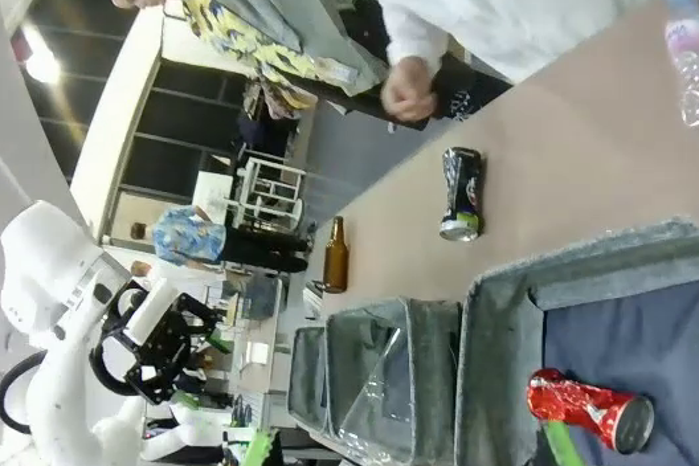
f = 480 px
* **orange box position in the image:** no orange box in view
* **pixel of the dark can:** (462, 191)
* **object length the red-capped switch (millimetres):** can't see any red-capped switch
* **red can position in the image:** (589, 409)
